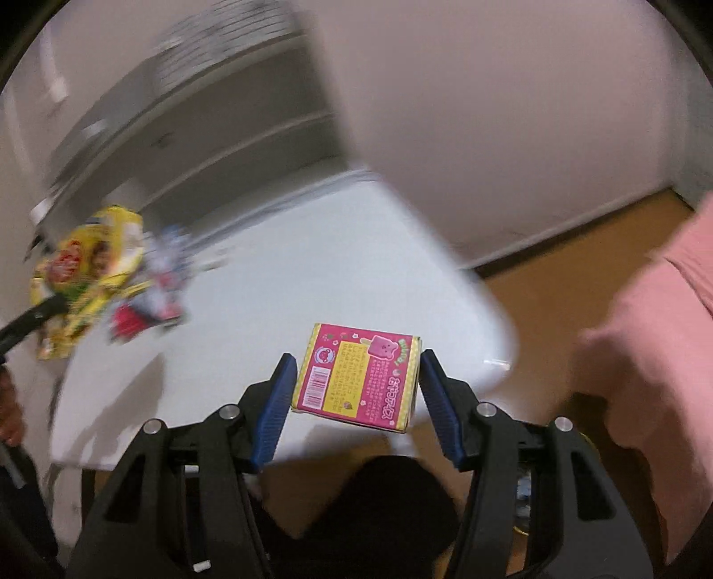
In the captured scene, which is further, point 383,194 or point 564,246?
point 564,246

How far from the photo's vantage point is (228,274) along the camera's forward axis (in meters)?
0.350

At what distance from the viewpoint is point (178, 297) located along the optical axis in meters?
0.353

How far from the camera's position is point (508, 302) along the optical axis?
0.923 m

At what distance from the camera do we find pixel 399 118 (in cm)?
58.2

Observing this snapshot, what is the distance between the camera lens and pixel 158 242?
0.322 metres

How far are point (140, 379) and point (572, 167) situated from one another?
1.388 m

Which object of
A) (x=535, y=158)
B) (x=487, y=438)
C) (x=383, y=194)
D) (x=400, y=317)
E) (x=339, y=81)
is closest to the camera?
(x=487, y=438)

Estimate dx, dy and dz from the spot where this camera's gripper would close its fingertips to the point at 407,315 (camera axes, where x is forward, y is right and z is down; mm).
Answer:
(95, 39, -18)

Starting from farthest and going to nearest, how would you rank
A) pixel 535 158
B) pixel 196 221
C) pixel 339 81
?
pixel 535 158 → pixel 196 221 → pixel 339 81

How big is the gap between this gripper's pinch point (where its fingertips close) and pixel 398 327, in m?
0.095

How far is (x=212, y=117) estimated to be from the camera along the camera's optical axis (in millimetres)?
444

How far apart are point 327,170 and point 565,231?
1.118m

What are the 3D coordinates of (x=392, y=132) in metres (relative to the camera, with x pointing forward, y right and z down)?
(0.606, 0.088, -0.404)

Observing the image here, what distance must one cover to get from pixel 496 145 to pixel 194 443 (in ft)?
2.999

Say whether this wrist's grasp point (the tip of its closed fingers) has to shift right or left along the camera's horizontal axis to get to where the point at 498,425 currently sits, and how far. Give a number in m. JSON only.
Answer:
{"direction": "right", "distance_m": 0.040}

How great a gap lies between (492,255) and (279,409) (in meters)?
1.046

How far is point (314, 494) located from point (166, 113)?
107.0cm

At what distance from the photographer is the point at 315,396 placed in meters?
0.106

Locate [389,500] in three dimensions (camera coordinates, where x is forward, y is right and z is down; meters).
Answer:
(0.264, 0.038, 0.256)

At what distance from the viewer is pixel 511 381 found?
0.724 meters

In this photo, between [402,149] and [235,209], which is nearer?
[235,209]

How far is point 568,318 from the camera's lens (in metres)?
0.789

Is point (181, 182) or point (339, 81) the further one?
point (339, 81)

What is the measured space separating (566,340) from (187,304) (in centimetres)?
105.7

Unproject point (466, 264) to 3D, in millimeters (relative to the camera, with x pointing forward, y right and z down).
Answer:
(961, 402, -106)

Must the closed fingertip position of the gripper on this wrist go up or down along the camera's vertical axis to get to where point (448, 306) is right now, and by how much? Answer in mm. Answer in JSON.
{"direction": "up", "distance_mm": 25}
